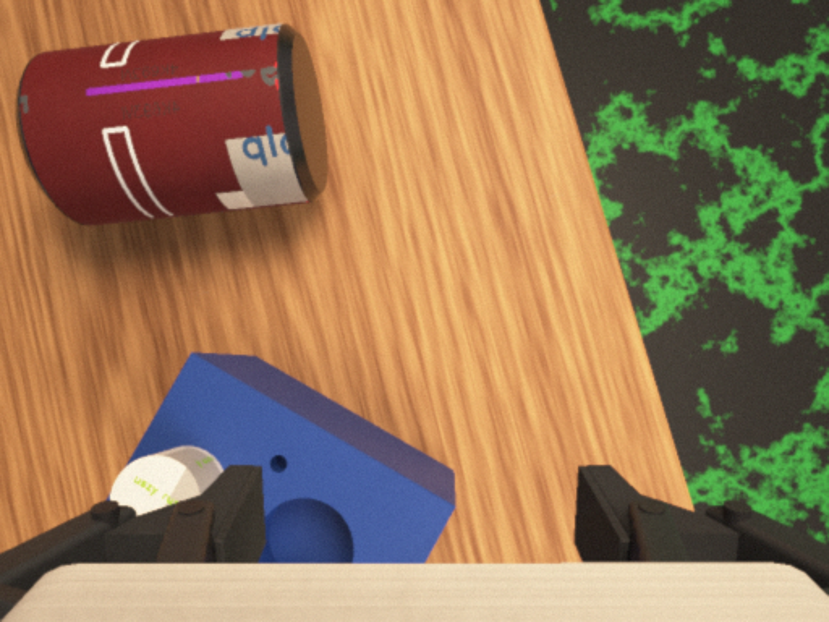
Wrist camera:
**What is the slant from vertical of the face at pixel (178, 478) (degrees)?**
90

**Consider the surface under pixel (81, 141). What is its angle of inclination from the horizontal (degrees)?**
24

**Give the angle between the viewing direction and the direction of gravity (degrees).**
6

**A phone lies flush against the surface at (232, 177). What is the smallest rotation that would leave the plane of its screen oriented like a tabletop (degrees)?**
56

